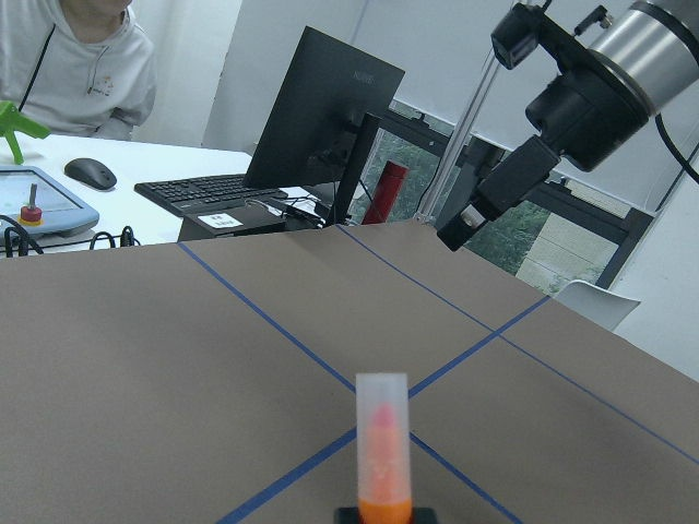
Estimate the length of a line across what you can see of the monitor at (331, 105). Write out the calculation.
Actual size ≈ 31.1 cm
Opposite edges: (298, 186), (355, 48)
Size in pixels = √((355 − 298)² + (186 − 48)²) = 149 px
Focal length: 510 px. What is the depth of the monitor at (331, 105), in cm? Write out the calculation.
Depth = focal length × actual size / size in pixels = 510 × 31.1 / 149 = 106.4 cm
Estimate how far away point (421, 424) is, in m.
0.59
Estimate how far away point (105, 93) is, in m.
1.33
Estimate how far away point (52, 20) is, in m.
1.16
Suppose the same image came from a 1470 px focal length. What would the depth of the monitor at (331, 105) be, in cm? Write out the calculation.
Depth = focal length × actual size / size in pixels = 1470 × 31.1 / 149 = 306.8 cm
